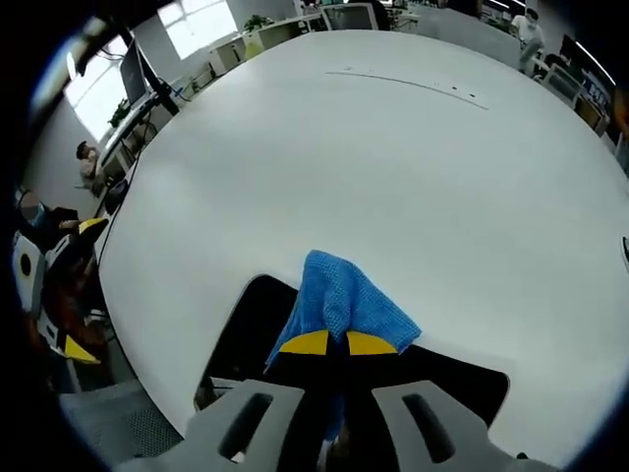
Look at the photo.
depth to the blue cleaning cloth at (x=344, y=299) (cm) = 12
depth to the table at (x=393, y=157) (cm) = 19
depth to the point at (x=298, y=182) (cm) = 20
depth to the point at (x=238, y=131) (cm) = 26
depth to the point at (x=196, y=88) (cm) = 280
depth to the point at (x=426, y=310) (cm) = 13
